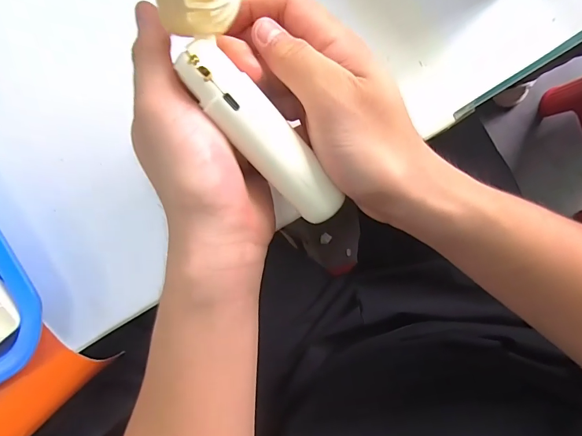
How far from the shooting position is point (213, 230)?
0.602 feet

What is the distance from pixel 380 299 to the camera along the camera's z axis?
15.72 inches

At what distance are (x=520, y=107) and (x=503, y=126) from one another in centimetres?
5.5

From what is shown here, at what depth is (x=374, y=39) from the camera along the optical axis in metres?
0.273

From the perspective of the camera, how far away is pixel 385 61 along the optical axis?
276mm

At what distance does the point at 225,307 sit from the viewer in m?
0.206

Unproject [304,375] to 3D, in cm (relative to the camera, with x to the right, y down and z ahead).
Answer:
(1.2, 14.3, 35.0)

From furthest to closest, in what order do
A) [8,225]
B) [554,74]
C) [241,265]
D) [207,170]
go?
1. [554,74]
2. [8,225]
3. [241,265]
4. [207,170]

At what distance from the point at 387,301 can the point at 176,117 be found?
0.972ft

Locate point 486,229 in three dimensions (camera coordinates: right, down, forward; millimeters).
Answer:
(98, 6, 194)

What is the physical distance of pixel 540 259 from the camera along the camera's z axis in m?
0.202

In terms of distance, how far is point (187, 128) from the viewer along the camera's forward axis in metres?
0.174

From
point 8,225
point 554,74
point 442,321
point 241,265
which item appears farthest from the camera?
point 554,74

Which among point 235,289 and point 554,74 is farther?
point 554,74

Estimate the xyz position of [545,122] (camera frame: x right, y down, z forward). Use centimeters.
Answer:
(63.3, -23.8, 96.2)

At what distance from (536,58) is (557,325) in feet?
0.586

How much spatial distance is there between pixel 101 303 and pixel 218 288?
15.7 cm

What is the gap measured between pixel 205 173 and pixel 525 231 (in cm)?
16.1

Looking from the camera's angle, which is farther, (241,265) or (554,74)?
(554,74)

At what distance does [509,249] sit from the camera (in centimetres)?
20.1

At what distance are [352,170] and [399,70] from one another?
133 millimetres

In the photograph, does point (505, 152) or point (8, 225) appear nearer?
point (8, 225)

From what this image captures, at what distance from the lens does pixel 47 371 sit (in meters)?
0.307
